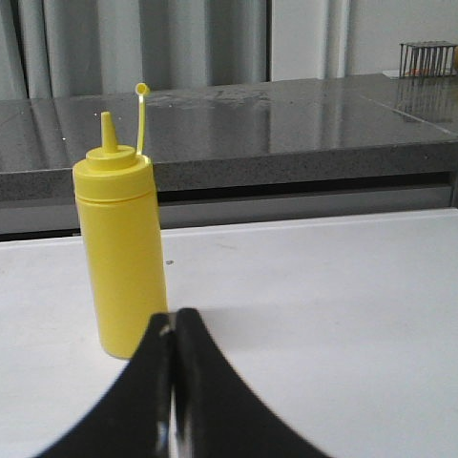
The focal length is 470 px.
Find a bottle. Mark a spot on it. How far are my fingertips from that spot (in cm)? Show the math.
Where the fingertips would meet: at (185, 347), depth ~ 11.7 cm
Bottle: at (115, 195), depth ~ 33.9 cm
Ahead = object depth - fingertip depth = 33.9 - 11.7 = 22.2 cm
Right of the fingertips ~ -4.5 cm
Down from the fingertips ~ -4.8 cm
Total distance = sqrt(ahead**2 + right**2 + down**2) = sqrt(22.2**2 + (-4.5)**2 + (-4.8)**2) = 23.2 cm
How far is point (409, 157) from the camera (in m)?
0.588
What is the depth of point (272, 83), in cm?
112.5
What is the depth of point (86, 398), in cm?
36.2
